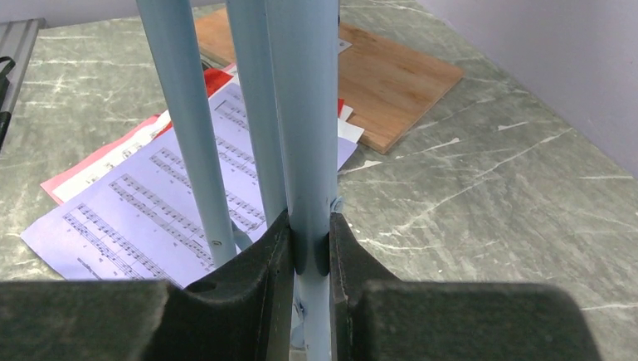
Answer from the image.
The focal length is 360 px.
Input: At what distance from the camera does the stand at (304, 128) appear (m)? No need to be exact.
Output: It's roughly 0.09 m from the lens.
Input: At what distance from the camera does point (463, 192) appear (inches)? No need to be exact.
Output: Around 16 in.
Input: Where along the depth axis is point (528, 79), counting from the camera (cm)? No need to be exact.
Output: 53 cm or so.
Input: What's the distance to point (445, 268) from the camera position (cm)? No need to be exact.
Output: I'd say 34 cm.
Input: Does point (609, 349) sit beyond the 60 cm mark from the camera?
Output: Nope.
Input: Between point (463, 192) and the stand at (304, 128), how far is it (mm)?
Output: ~351 mm
